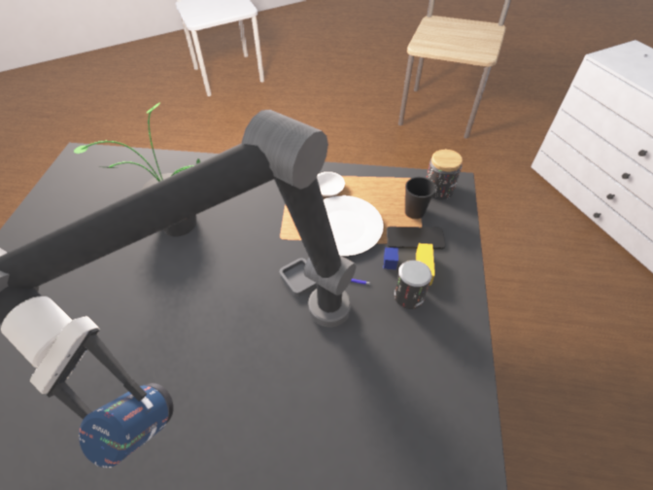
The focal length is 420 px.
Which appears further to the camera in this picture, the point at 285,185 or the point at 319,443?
the point at 319,443

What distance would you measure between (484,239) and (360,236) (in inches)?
40.90

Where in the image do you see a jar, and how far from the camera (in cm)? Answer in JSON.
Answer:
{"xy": [124, 425], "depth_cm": 48.2}

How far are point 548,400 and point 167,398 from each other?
1.458 metres

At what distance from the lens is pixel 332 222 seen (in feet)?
4.060

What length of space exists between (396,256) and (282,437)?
0.518 m

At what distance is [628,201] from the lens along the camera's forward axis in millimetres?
1893

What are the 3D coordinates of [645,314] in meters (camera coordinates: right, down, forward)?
(1.263, 0.275, 1.789)

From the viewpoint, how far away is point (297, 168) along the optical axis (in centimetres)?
52.5

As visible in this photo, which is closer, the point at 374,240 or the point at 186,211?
the point at 186,211

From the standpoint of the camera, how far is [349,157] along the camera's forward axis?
2.399 metres

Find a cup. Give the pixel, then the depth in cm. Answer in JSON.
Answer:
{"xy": [418, 203], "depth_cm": 118.5}

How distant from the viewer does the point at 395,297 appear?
3.519ft

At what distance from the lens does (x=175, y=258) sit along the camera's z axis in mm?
1163

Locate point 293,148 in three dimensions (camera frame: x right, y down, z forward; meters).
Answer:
(-0.040, -0.117, 0.510)

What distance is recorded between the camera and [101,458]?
0.478 m

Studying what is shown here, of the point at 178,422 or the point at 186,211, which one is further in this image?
the point at 178,422

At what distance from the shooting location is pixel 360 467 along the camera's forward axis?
845mm

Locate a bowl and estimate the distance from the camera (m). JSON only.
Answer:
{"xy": [330, 184], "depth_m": 1.336}

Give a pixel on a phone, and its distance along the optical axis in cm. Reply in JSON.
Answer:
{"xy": [415, 236], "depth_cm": 119.7}

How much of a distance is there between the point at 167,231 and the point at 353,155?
1.438 metres
